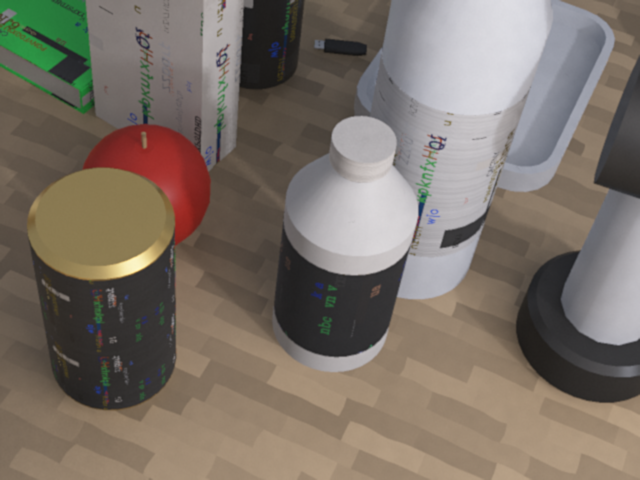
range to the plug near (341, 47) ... 747 millimetres
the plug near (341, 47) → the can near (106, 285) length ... 336 millimetres
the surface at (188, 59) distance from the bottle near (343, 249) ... 162 millimetres
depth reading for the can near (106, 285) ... 469 millimetres
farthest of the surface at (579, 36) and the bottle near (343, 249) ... the surface at (579, 36)
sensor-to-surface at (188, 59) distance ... 595 millimetres
